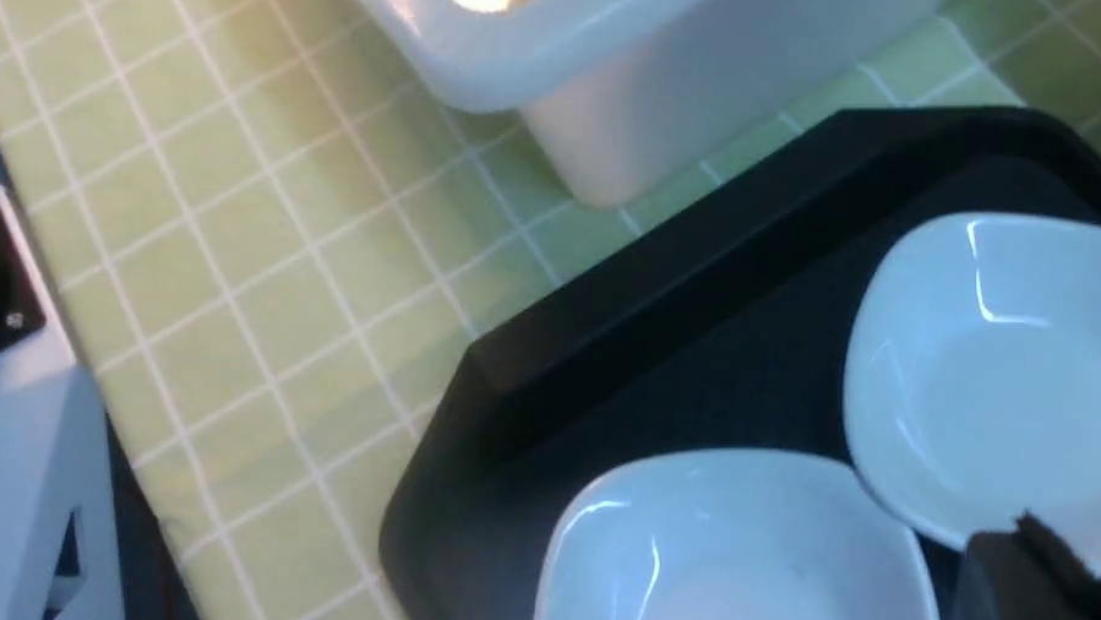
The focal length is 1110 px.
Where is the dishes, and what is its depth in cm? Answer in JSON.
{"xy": [731, 597], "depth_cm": 37.7}
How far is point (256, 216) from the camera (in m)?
0.47
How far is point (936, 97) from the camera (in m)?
0.45
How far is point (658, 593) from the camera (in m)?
0.38
